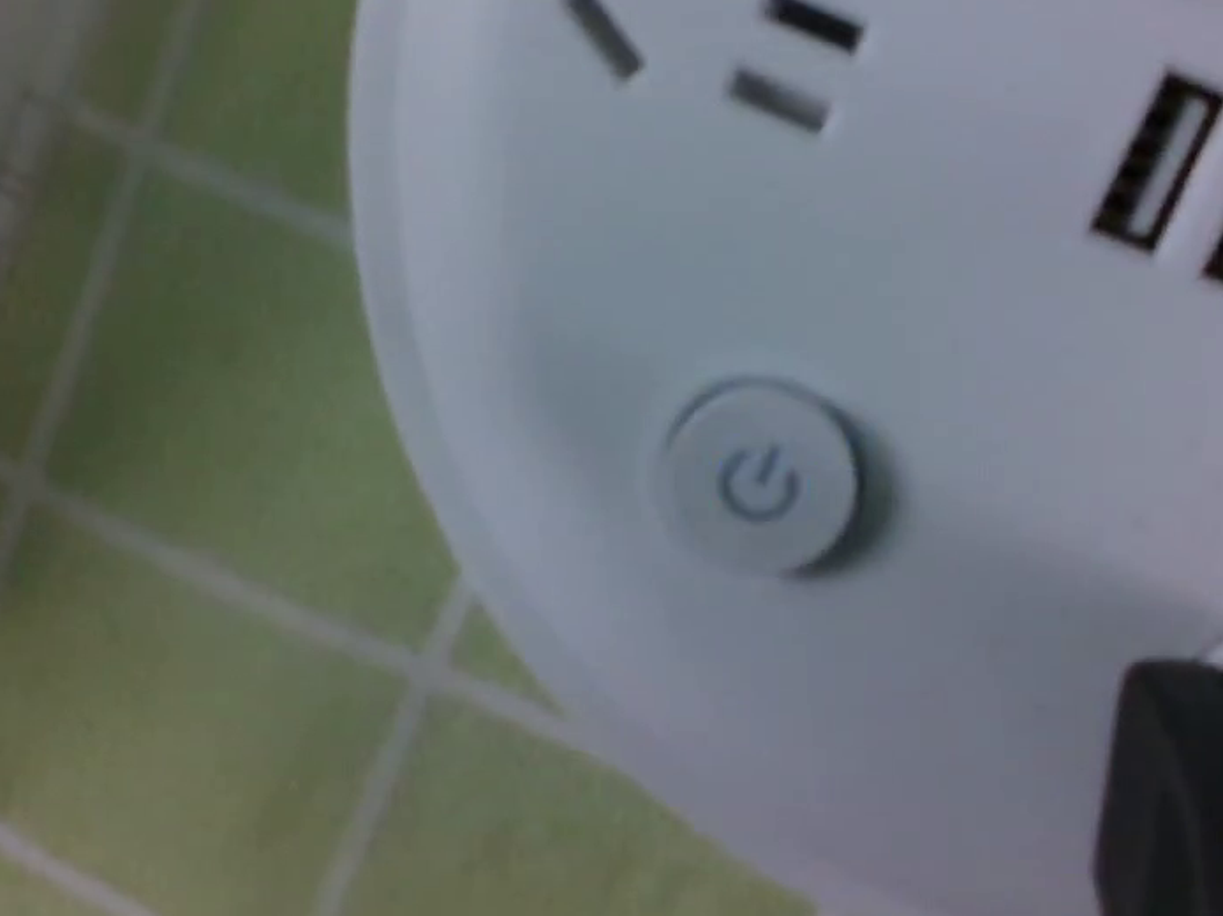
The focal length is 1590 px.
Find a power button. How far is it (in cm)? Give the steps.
Position in the image: (755, 467)
Edge pixels: (672, 432), (850, 521)
Size in the image = √((850 - 672)² + (521 - 432)²) = 199 px
Actual size ≈ 1.5 cm
Distance from the camera = focal length × actual size / size in the image = 1590 × 1.5 / 199 = 12.0 cm
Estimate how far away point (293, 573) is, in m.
0.16
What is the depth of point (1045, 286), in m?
0.12
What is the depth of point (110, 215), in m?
0.16
